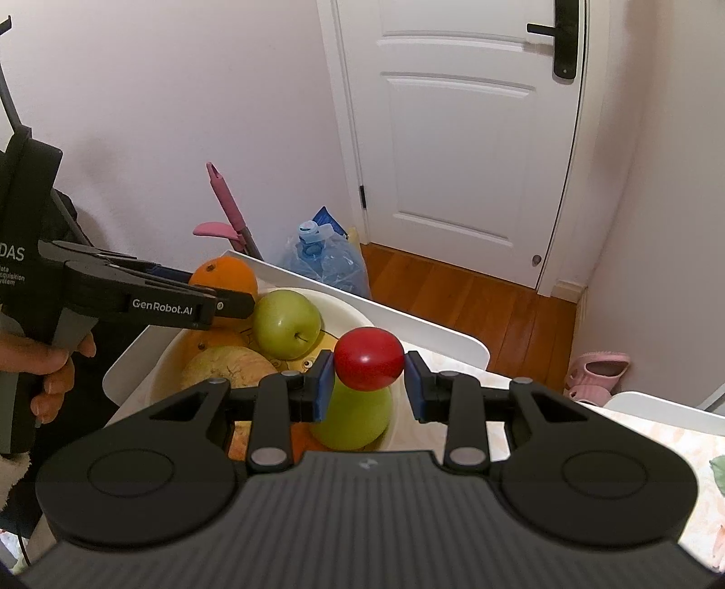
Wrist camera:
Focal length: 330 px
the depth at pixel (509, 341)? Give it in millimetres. About 1126 mm
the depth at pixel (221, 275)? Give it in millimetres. About 233 mm
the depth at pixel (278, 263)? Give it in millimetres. About 1146 mm
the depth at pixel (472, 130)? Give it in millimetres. About 969 mm
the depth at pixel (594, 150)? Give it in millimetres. About 782 mm
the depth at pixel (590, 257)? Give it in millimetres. About 1030 mm
